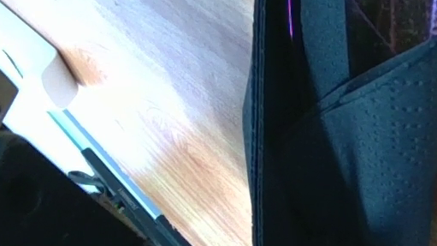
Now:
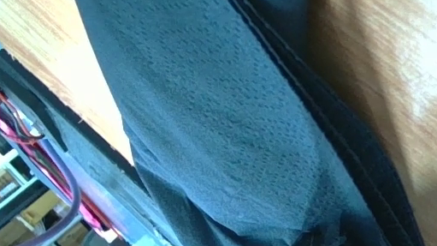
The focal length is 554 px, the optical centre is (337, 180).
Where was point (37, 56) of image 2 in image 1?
[199, 234]
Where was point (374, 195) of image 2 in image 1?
moved
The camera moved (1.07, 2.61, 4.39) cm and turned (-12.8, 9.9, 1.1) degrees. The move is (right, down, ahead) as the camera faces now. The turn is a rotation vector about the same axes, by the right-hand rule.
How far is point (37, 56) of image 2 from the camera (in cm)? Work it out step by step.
In image 1: (199, 234)
Lens distortion: small
Without the rotation = (199, 234) rotated by (12.8, -9.9, -1.1) degrees = (91, 113)
Parallax in y = 113 - 56 = 57 px
Pixels from centre = 113 - 180 = -67 px
Depth = (focal length * move down - pixels from centre * move ahead) / parallax = (554 * 2.61 - (-67) * 4.39) / 57 = (1445.94 - (-294.13)) / 57 = 1740.07 / 57 = 30.5 cm
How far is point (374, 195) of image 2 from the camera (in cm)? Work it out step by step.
In image 1: it moved, so can't triangulate
Depth ≈ 10.9 cm
